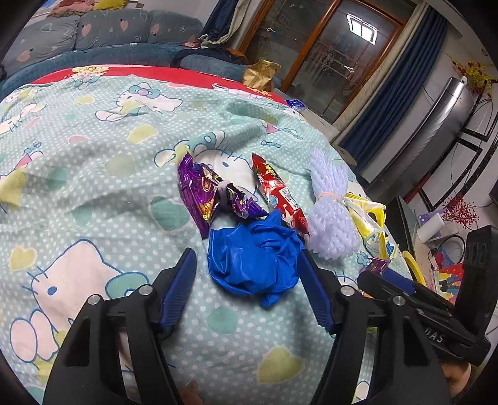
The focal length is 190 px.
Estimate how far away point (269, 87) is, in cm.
88.6
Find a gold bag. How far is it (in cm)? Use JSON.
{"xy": [258, 75], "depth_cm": 81.5}
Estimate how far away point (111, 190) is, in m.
0.108
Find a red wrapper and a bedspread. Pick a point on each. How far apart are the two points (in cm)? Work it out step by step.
Red wrapper: pixel (274, 189), depth ≈ 18.2 cm
Bedspread: pixel (94, 217), depth ≈ 10.1 cm
Gap in the image plane ≈ 13.4 cm
Depth gap = 18.2 − 10.1 = 8.1 cm
Straight-line distance = √(gap in the image plane² + depth gap²) = √(13.4² + 8.1²) = 15.7 cm
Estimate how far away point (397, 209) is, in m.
1.004
